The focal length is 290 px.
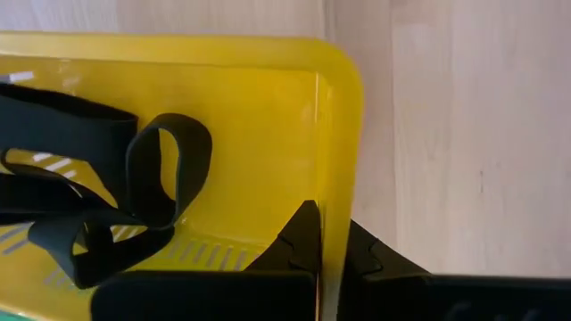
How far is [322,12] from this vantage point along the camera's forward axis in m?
0.281

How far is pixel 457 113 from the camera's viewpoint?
262 millimetres

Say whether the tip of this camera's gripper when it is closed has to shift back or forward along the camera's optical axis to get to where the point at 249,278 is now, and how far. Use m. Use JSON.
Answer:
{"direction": "back", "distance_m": 0.074}

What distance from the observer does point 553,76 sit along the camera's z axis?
0.240m

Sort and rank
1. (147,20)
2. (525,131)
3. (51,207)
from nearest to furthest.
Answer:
(51,207), (525,131), (147,20)

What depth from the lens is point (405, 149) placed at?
278mm

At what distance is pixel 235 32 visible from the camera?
30.6cm

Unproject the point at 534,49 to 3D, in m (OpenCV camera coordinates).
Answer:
(0.208, -0.096, 0.241)

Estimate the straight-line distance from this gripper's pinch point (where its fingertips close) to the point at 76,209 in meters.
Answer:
0.150

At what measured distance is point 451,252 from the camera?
28.1 centimetres

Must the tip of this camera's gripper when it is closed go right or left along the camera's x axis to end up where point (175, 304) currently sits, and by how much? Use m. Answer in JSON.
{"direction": "left", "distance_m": 0.025}

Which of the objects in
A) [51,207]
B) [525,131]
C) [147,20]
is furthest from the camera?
[147,20]

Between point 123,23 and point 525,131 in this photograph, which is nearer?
point 525,131

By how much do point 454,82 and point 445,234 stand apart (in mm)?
145

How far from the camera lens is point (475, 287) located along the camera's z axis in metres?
0.035

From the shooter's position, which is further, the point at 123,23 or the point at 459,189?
the point at 123,23

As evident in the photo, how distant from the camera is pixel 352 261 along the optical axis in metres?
0.066

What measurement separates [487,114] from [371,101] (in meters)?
0.102

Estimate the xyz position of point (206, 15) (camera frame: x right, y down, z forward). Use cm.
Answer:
(-8.9, -16.2, 31.2)

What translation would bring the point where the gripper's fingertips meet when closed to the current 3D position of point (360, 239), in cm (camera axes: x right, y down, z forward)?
(0.9, 0.1, -3.4)

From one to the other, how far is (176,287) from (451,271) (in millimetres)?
317

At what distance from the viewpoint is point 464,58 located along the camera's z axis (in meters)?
0.255

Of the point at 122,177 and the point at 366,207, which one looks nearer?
the point at 122,177

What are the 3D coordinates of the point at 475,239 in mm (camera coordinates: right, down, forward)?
(180, 72, 274)

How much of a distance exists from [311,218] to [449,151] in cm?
23.1

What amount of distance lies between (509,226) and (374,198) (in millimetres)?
123

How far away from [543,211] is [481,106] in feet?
0.359
